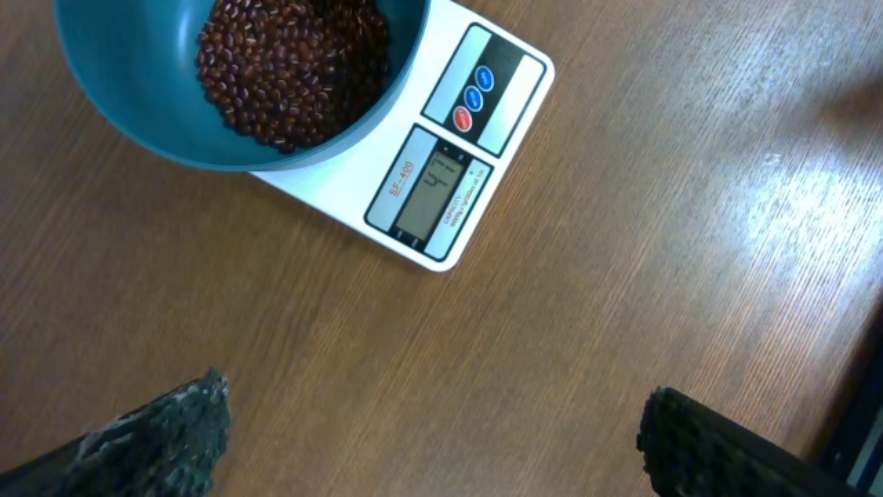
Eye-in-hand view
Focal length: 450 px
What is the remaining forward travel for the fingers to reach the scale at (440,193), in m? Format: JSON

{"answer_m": 0.190}

